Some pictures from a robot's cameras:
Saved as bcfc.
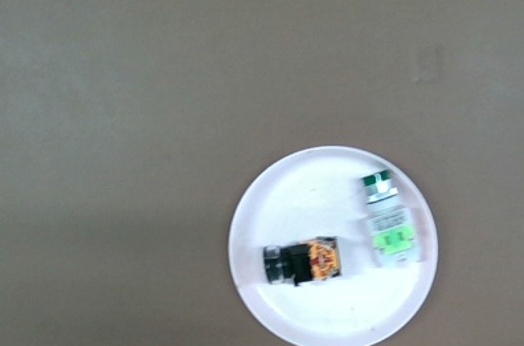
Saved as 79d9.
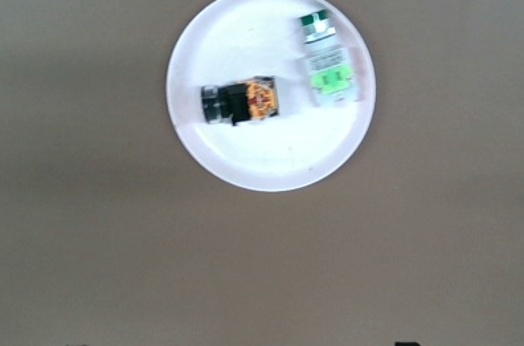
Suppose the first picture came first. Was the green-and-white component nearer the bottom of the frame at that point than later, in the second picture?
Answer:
yes
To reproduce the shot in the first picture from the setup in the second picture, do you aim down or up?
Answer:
up
